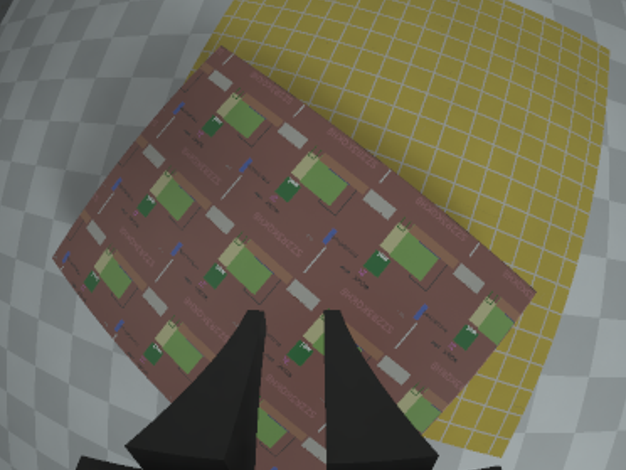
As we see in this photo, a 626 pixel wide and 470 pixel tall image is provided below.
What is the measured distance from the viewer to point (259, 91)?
19.9cm

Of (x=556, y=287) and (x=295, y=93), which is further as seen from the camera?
(x=295, y=93)

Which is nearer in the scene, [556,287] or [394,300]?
[394,300]

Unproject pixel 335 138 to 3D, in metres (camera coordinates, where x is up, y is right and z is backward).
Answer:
(0.048, 0.011, -0.190)

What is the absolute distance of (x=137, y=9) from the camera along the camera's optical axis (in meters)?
0.279

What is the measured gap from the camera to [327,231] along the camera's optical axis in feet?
0.608

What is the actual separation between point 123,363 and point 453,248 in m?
0.229

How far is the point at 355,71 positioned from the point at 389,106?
0.115 feet

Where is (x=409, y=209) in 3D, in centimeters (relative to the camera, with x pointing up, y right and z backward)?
(1.2, 4.7, -18.2)

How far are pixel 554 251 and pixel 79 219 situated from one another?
298 mm

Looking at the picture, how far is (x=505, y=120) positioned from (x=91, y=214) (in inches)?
10.66

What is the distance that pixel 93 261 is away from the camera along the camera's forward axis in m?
0.200

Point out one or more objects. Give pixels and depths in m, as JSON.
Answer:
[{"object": "box", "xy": [288, 250], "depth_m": 0.186}]

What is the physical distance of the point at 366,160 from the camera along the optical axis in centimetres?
18.7

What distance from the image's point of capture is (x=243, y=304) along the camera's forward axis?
0.186 meters

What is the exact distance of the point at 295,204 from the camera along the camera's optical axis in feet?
0.619

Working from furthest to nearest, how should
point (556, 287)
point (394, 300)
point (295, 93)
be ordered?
point (295, 93)
point (556, 287)
point (394, 300)

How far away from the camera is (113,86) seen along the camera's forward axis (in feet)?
0.887
